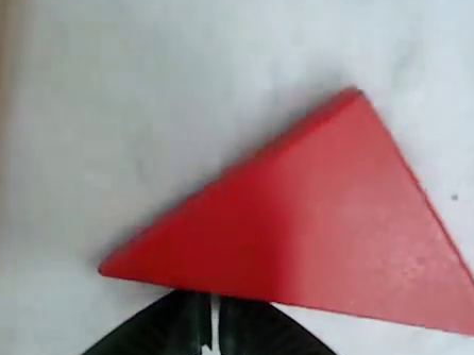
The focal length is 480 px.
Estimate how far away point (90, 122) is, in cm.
10.6
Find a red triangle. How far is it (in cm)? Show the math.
Pixel: (323, 222)
Edge pixels: (300, 305), (333, 100)
Size in pixels = sqrt((333 - 300)^2 + (305 - 100)^2) = 208 px
Real size: about 4.8 cm
Distance from the camera = focal length * real size / size in pixels = 480 * 4.8 / 208 = 11.1 cm
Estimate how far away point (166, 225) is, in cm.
11.3
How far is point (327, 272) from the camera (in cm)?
11.3
